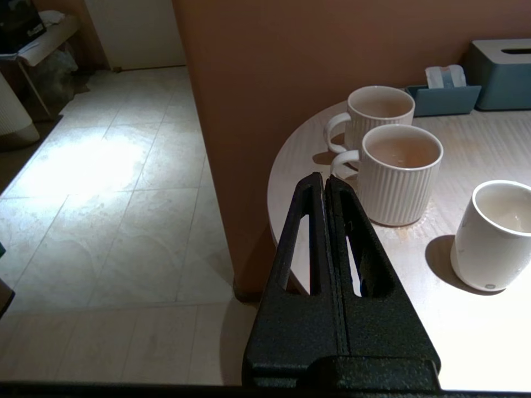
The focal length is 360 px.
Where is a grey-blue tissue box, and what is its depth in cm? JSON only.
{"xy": [527, 71], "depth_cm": 60.8}
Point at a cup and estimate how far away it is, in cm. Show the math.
Location: (510, 216)
Endpoints: (480, 290), (524, 184)
Span in the image = √((524 - 480)² + (290 - 184)²) = 115 px
Physical span ≈ 11.8 cm
Distance = focal length · physical span / span in the image = 360 · 11.8 / 115 = 36.9 cm
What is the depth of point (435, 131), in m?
0.620
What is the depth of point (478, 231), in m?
0.341
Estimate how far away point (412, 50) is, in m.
0.692
